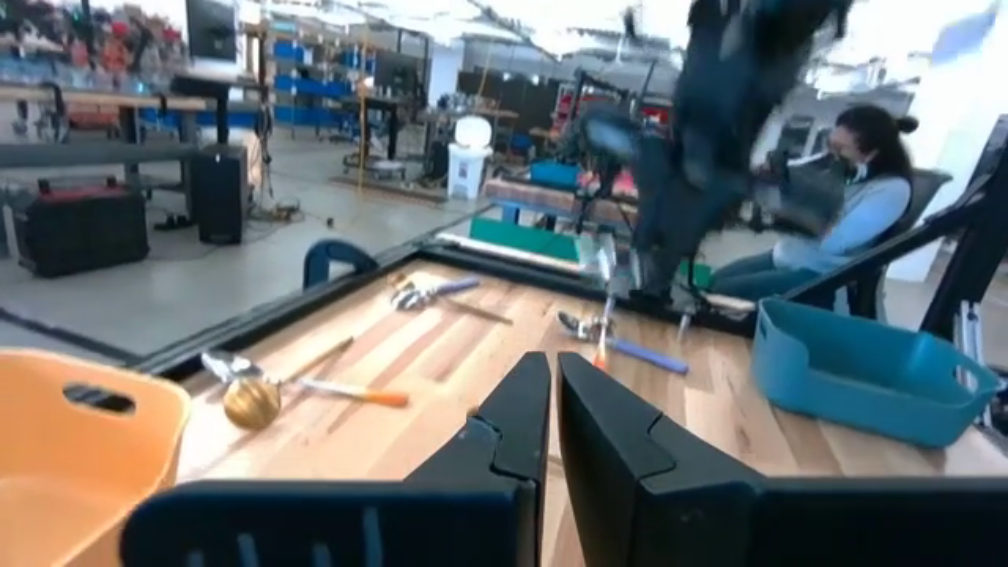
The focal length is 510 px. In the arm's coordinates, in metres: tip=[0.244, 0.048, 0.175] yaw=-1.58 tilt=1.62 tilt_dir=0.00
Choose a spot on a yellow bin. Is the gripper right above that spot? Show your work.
Yellow bin: at (88, 457)
Where the gripper would land: below the picture
Error right in the picture ≈ -0.227 m
Error up in the picture ≈ 0.146 m
Picture right, in the arm's axes = (cos(yaw), sin(yaw)) = (cos(-1.58), sin(-1.58)) = (-0.009, -1.000)
Picture up, in the arm's axes = (-sin(yaw), cos(yaw)) = (1.000, -0.009)
Move = error right × picture right + error up × picture up = -0.227 × (-0.009, -1.000) + 0.146 × (1.000, -0.009) = (0.148, 0.226) m
New position = tip + move = (0.244, 0.048) + (0.148, 0.226) = (0.392, 0.274) m
Length of the move = √(0.148² + 0.226²) = 0.270 m
Lined up (within 0.02 m)? 0.270 ≥ 0.02, so no
